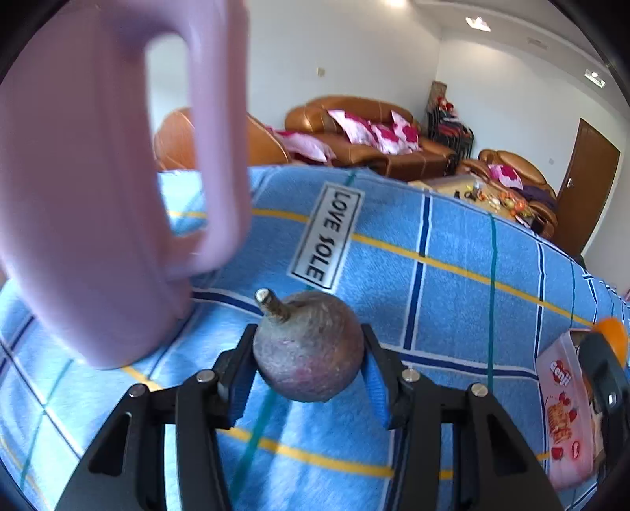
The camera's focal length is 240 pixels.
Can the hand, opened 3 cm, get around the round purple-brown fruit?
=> no
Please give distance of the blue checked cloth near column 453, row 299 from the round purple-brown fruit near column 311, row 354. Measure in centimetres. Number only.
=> 14.0
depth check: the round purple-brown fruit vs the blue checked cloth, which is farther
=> blue checked cloth
